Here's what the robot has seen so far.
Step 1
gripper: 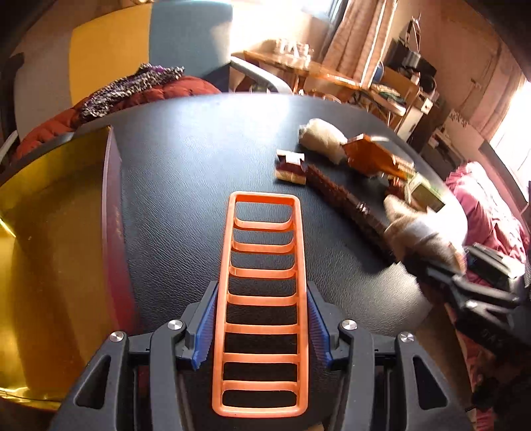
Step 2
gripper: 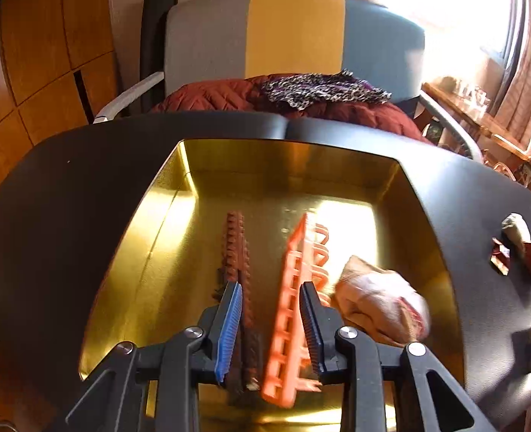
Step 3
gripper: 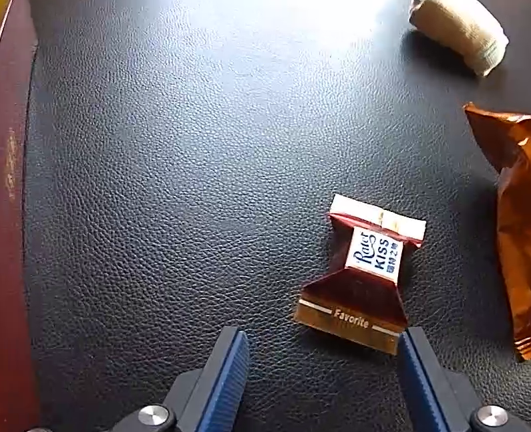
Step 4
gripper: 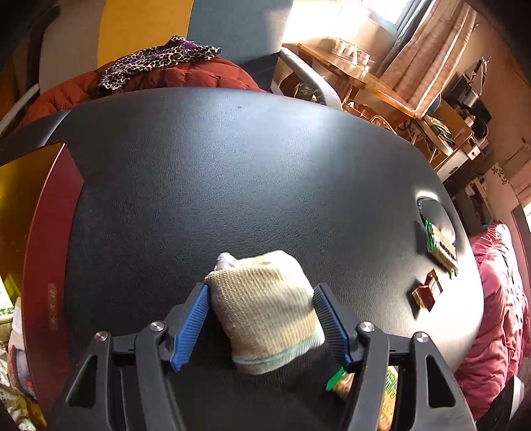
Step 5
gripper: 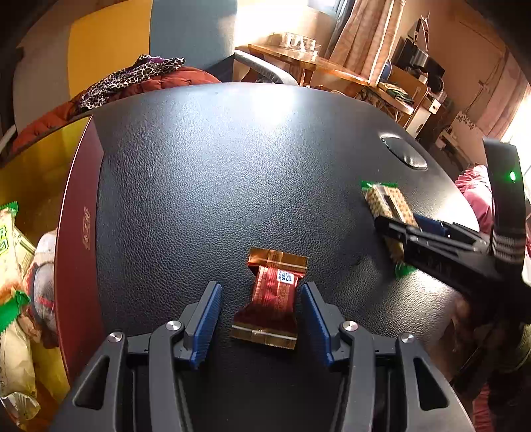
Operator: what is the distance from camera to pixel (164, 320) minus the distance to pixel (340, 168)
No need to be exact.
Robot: -122mm
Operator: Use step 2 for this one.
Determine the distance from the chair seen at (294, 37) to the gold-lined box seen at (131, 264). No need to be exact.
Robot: 932mm
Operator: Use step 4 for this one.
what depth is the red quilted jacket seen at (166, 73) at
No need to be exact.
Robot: 327mm
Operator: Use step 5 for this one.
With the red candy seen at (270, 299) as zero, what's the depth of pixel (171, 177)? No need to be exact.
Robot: 64mm
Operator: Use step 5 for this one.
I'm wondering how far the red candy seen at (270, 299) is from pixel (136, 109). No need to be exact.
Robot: 348mm
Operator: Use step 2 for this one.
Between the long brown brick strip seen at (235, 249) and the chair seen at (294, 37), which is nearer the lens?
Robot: the long brown brick strip
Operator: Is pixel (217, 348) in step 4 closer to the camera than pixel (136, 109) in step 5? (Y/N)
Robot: Y
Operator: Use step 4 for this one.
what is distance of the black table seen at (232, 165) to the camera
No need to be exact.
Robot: 200mm
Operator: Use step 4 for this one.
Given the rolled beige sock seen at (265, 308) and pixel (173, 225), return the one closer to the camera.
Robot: the rolled beige sock seen at (265, 308)
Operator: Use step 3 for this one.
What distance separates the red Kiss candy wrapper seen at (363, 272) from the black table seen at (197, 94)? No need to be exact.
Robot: 131mm
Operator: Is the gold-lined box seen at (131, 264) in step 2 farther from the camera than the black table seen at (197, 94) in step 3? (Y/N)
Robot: N
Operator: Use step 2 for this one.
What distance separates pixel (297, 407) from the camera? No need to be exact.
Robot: 130mm
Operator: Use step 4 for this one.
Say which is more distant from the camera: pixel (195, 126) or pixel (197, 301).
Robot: pixel (195, 126)
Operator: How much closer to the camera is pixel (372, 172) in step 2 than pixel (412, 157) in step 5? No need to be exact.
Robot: 80mm
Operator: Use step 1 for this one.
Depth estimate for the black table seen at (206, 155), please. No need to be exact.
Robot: 245mm
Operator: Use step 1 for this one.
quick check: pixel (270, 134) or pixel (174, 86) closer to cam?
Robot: pixel (270, 134)
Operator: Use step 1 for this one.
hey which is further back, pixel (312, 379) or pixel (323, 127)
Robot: pixel (323, 127)
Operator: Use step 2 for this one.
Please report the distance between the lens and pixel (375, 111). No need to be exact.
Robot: 561mm
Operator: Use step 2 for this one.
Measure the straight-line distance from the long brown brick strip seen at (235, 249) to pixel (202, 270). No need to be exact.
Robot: 43mm
